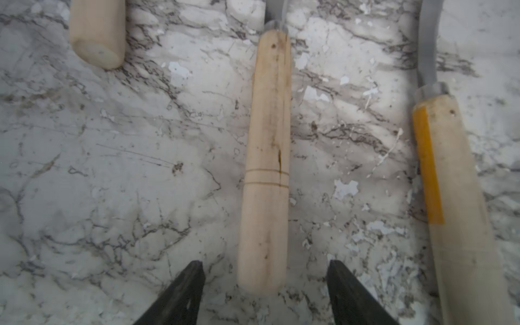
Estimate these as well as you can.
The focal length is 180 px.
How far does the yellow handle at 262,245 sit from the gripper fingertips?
21 mm

